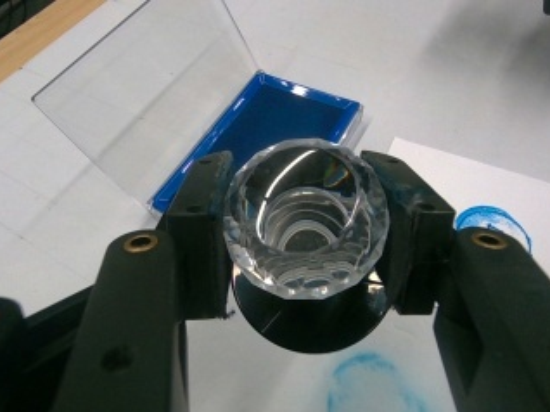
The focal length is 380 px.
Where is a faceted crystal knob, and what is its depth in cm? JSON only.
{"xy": [305, 213], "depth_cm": 10.0}
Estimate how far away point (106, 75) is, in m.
0.203
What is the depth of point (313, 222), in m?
0.099
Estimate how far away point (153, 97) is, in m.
0.234
